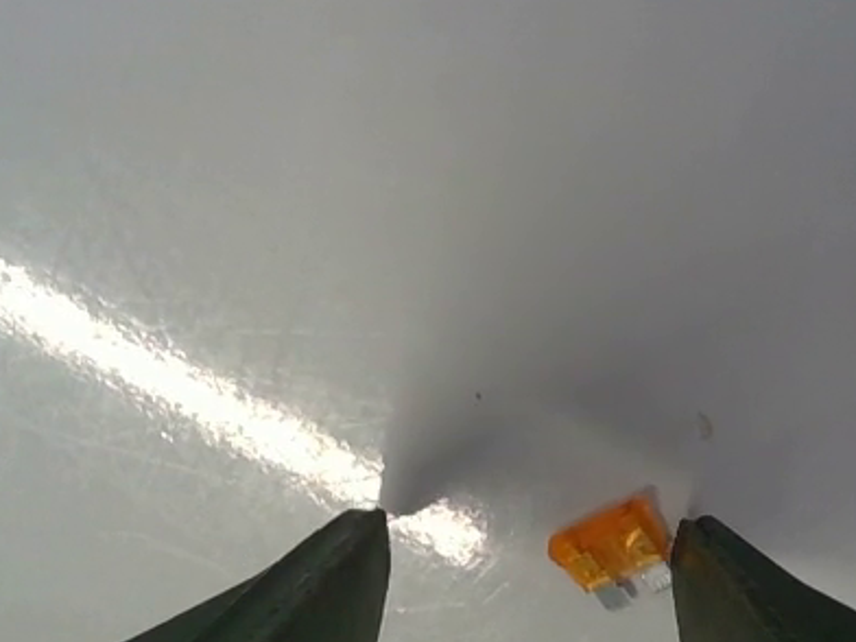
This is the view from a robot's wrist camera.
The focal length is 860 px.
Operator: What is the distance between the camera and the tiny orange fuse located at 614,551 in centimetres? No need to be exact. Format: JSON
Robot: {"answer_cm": 15}
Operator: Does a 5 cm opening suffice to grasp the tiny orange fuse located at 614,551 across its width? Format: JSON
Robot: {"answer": true}
